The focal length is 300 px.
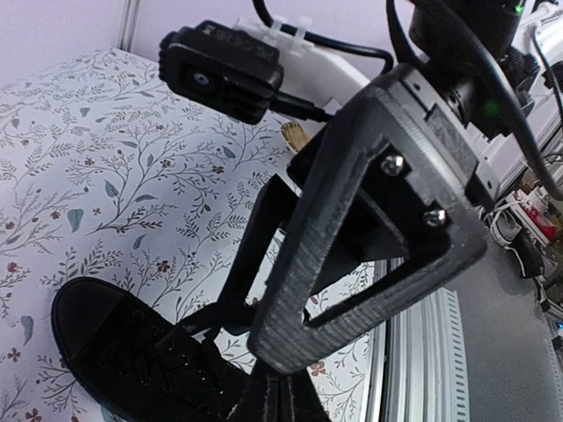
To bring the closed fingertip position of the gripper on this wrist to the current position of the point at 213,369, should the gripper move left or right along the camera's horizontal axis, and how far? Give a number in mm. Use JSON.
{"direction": "left", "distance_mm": 45}

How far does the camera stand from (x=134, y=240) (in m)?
0.290

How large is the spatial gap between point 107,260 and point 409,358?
357 millimetres

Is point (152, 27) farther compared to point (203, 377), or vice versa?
point (152, 27)

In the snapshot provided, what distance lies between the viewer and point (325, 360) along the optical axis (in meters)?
0.275

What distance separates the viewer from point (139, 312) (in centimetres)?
20.1

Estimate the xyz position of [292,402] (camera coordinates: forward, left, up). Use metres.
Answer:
(0.062, -0.003, -0.047)

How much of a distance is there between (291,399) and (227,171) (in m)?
0.383

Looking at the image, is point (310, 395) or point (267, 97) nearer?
point (310, 395)

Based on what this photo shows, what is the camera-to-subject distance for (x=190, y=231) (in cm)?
32.9

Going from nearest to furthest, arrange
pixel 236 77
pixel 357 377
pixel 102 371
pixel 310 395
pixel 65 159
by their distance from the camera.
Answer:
pixel 310 395
pixel 236 77
pixel 102 371
pixel 357 377
pixel 65 159

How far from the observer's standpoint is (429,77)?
0.134 m

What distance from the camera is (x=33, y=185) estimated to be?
0.900 ft

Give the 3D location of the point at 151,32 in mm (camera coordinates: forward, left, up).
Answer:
(617, 317, 434)

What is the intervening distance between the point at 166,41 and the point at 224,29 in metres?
0.024

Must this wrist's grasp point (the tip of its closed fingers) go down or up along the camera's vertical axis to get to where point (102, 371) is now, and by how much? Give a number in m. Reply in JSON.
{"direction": "down", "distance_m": 0.064}

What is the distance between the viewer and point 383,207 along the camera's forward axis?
0.090 meters

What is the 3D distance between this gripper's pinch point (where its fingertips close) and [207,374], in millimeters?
116

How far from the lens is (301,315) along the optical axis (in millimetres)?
72

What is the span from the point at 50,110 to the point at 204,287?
383mm

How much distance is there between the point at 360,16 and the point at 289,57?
0.523m

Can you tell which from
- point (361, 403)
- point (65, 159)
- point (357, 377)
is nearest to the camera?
point (361, 403)

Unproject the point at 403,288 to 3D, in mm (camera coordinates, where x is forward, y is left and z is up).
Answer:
(78, -35, -23)

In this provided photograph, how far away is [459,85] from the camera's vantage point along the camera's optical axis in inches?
5.21

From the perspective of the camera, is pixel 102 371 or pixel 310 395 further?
pixel 102 371

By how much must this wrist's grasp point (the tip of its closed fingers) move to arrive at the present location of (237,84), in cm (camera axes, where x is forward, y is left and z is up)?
(2.1, 1.7, 10.2)

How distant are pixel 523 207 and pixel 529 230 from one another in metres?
0.066
